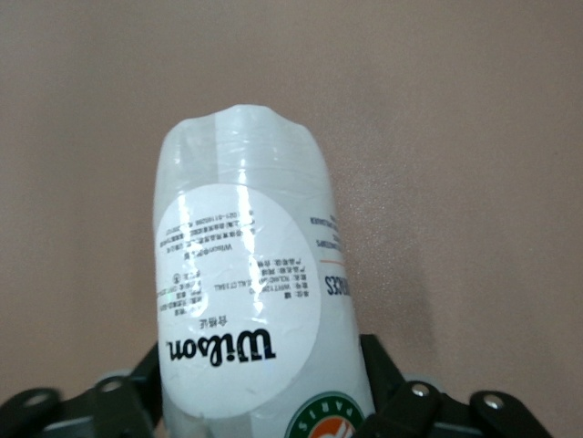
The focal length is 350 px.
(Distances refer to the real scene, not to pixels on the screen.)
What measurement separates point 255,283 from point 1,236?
7.89 inches

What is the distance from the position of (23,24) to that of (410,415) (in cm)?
35.0

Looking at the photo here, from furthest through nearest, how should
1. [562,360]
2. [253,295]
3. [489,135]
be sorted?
[489,135], [562,360], [253,295]

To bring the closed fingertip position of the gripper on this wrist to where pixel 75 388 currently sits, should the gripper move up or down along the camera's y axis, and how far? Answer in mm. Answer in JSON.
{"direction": "down", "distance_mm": 23}

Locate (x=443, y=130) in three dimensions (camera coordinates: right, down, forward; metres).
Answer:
(0.078, -0.049, 0.185)

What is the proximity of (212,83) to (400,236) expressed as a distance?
146 millimetres

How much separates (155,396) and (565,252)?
182mm

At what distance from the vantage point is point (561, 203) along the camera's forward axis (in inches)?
6.51

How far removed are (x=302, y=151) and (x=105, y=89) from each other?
0.573 ft

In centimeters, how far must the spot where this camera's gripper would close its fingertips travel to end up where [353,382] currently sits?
6.4

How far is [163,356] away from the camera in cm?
10.9

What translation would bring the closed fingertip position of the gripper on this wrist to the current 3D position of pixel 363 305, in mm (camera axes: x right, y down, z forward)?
(43, -23, 4)

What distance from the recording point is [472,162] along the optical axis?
0.18 metres

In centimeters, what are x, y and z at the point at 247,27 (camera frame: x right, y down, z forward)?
(-3.0, -12.5, 22.6)

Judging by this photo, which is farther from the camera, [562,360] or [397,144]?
[397,144]

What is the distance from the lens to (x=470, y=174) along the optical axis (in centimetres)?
17.6

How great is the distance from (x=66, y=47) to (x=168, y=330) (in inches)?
9.61

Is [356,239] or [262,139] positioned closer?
[262,139]

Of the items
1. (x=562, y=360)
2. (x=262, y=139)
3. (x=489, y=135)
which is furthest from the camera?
(x=489, y=135)

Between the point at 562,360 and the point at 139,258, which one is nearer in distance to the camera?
the point at 562,360

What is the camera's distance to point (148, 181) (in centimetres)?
20.7

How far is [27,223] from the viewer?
0.21 meters

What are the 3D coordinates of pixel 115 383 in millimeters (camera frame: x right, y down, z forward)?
(-56, 50, 110)

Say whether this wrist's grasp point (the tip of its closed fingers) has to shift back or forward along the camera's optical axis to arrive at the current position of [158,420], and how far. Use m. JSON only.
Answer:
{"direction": "back", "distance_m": 0.046}

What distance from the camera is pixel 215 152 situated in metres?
0.12

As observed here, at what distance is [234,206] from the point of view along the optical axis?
0.11 metres

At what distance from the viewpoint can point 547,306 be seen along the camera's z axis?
15.5cm
